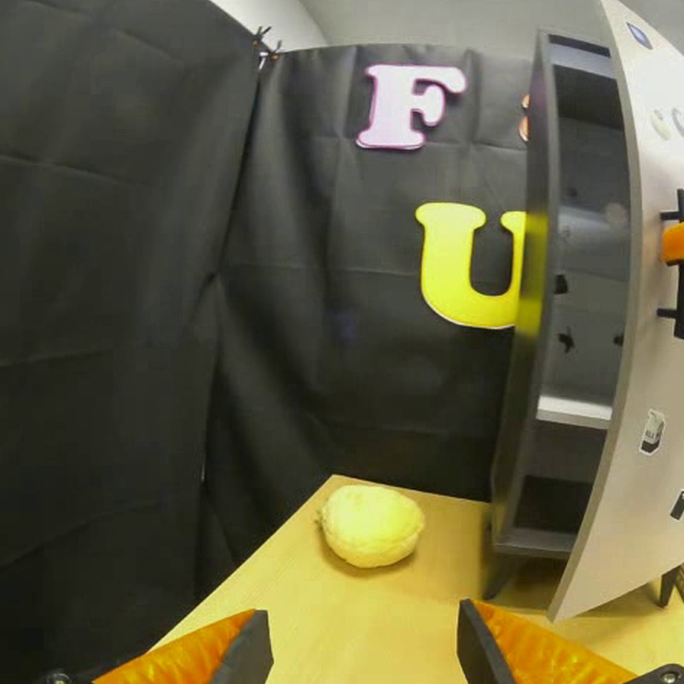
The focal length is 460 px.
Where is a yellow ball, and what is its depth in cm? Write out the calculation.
Pixel: (371, 519)
Endpoints: (322, 526), (423, 526)
Apparent size = 423 - 322 = 101 px
Real size ≈ 17.7 cm
Distance = focal length * real size / apparent size = 460 * 17.7 / 101 = 80.6 cm
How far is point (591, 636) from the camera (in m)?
0.571
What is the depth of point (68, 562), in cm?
92.4
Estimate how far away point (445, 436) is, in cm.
111.5
